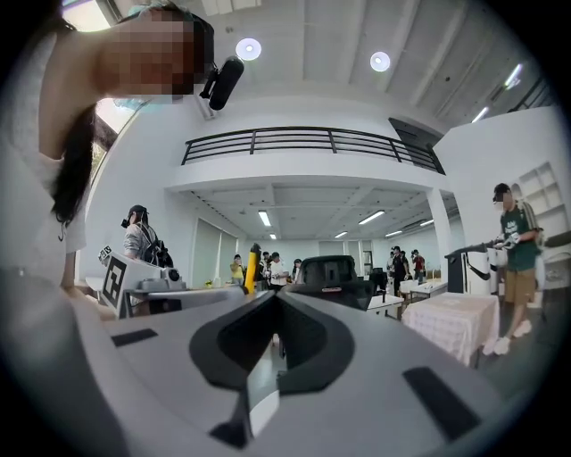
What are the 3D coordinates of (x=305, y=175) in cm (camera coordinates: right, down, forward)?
(34.7, -76.3, 188.8)

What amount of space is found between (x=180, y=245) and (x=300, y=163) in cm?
272.6

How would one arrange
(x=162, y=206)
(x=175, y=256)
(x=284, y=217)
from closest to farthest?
(x=162, y=206), (x=175, y=256), (x=284, y=217)

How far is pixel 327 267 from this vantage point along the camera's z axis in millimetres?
610

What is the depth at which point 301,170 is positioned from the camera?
6.226 ft

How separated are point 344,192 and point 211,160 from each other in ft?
8.796

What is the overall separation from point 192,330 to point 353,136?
333.1 centimetres

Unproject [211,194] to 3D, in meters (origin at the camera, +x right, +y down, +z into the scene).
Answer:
(-1.534, -0.730, 2.724)

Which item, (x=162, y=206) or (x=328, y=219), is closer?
(x=162, y=206)

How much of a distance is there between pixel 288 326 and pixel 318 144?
2758mm

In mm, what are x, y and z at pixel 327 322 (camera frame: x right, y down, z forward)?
(23, 47, 57)

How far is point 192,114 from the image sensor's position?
2180 millimetres

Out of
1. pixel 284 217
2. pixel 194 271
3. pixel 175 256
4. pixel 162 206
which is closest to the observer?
pixel 162 206

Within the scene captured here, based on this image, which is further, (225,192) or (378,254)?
(378,254)

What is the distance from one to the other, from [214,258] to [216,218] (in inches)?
45.75

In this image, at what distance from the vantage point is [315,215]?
3.925 meters

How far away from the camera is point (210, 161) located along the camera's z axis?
2.020m

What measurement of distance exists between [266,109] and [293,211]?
2.676 meters

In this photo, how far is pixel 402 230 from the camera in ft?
13.303

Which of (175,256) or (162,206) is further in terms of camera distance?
(175,256)

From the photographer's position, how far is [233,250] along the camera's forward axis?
178.31 inches

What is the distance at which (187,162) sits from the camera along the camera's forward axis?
2228 millimetres

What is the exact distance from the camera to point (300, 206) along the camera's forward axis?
3.226 meters
